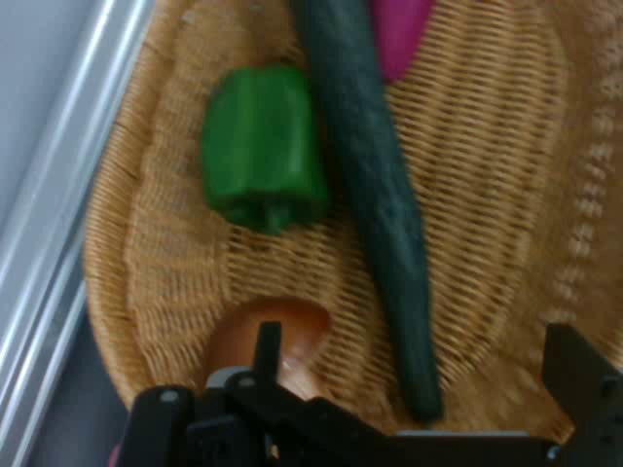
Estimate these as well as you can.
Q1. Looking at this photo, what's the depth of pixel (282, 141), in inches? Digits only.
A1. 11.5

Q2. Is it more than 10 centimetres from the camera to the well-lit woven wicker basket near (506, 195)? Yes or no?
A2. Yes.

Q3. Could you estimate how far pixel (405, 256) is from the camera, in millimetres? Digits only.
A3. 290

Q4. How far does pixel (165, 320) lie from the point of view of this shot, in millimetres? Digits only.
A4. 333

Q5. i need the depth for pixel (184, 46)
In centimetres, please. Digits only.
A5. 33.4

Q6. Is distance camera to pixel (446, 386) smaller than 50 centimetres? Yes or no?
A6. Yes.

